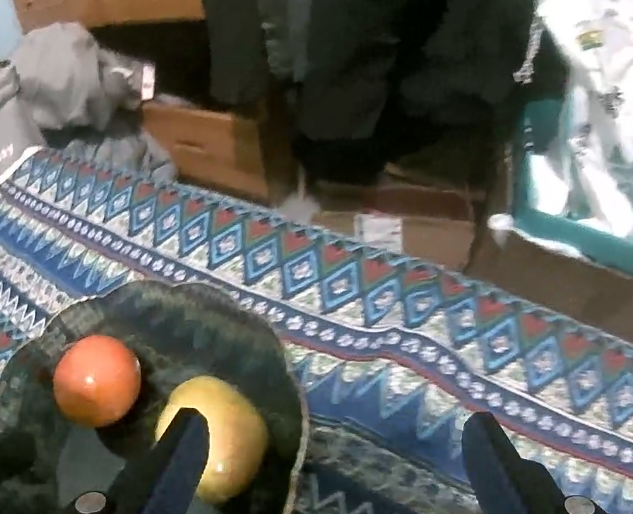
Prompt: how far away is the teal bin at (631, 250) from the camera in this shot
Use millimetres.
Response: 388 millimetres

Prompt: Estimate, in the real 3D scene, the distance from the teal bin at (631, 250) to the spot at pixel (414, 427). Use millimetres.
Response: 341 millimetres

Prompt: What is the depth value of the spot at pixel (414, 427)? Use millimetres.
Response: 243 millimetres

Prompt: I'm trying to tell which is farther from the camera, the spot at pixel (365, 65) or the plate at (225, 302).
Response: The spot at pixel (365, 65)

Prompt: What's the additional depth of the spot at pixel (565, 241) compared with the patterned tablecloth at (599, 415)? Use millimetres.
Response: 172 millimetres

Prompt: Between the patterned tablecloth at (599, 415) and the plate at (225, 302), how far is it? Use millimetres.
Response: 280 millimetres

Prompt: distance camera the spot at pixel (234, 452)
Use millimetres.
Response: 213 millimetres

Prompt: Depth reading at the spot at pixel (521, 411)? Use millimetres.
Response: 258 millimetres

